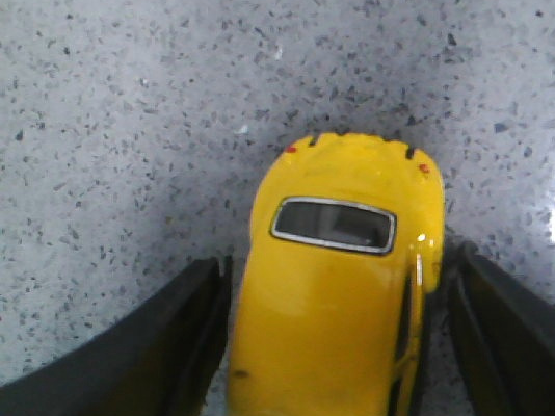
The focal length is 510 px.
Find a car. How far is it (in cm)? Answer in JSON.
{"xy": [326, 358], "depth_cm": 10.1}
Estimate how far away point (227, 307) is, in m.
0.11
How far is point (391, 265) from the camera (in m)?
0.10
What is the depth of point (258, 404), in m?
0.10
